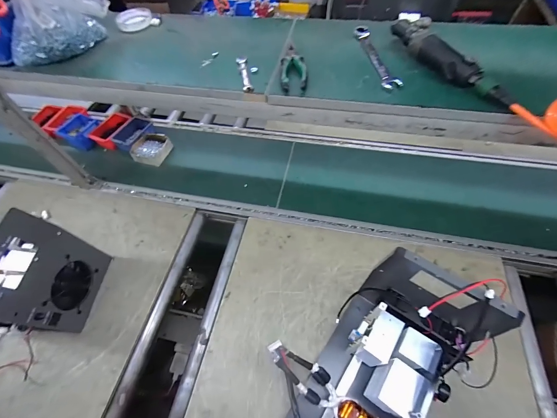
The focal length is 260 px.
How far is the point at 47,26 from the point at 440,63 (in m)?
0.762

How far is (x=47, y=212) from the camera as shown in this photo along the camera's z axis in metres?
0.844

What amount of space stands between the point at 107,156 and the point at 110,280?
1.675 ft

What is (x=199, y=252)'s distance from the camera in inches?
56.62

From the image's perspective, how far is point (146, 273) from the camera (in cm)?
72.3

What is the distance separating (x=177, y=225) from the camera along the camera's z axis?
805 millimetres

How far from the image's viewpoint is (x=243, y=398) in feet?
1.844

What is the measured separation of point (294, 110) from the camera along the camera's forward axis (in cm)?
49.0

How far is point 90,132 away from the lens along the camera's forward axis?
97.5 centimetres

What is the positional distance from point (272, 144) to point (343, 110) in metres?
0.509

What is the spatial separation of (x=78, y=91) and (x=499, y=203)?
3.546 ft

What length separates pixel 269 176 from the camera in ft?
2.921

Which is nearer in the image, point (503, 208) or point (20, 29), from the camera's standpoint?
point (20, 29)

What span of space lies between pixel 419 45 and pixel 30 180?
126.0cm

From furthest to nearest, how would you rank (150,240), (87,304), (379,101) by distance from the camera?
(150,240) > (87,304) > (379,101)

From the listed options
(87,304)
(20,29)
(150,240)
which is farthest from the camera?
(150,240)

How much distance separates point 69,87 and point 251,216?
52.7 cm

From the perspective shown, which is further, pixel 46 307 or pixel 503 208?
pixel 503 208

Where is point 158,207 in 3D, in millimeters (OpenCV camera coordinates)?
(-387, -4, 837)

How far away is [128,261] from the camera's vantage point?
74.0cm

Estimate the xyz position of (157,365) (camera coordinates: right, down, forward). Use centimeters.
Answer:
(-51.8, 67.3, 111.8)

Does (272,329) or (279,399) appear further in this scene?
(272,329)

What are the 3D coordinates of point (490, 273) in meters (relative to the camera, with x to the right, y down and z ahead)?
(0.549, 0.167, 0.674)
